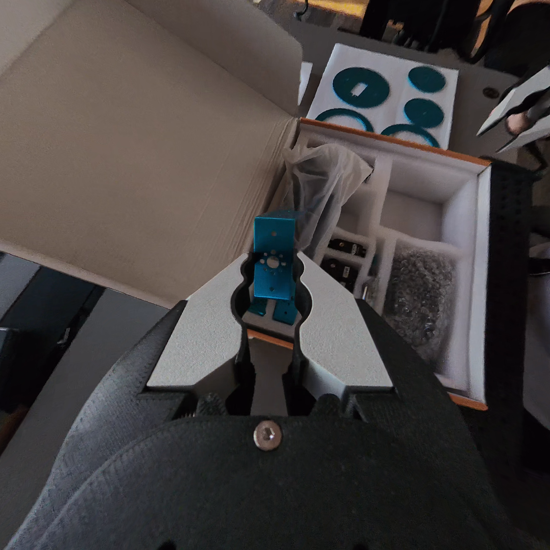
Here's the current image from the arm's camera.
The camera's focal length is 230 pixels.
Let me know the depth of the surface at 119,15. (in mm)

Depth: 275mm.

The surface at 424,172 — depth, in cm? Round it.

The camera is 36cm from the surface at 424,172.

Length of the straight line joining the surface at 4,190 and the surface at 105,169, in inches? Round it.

3in or so.

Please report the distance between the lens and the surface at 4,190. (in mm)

208mm.

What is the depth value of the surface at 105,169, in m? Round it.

About 0.24m.

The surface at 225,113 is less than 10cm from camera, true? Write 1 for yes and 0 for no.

0

